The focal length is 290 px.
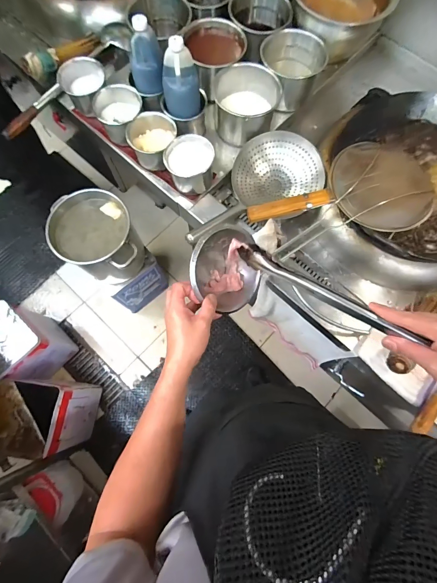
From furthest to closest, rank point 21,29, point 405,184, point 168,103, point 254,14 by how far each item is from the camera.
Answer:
1. point 21,29
2. point 254,14
3. point 168,103
4. point 405,184

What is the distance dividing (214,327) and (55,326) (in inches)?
31.50

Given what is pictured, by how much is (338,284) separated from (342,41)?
723 mm

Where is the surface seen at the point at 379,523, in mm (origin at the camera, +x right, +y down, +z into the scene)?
(97, 139, 174)

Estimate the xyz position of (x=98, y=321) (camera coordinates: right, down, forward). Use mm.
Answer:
(-642, 163, 1556)

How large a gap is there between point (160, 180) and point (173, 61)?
0.268 metres

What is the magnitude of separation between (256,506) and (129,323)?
1.466 meters

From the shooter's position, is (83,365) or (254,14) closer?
(254,14)

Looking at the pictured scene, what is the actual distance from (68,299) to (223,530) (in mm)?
1616

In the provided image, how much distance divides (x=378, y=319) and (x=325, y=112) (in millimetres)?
1184

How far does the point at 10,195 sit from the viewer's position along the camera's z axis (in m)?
1.578

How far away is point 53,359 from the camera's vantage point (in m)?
1.330

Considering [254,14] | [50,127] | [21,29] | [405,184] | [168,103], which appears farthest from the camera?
[50,127]

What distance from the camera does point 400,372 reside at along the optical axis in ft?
2.009

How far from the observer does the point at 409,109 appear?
0.757m

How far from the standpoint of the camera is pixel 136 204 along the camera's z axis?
1667 millimetres

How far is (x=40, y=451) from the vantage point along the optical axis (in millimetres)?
1039

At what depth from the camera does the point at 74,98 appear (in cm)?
81.2

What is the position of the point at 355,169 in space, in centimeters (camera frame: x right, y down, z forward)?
(30.7, -27.2, 65.1)

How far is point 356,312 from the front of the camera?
1.320ft

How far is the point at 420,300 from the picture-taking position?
29.83 inches

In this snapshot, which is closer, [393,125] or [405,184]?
[405,184]
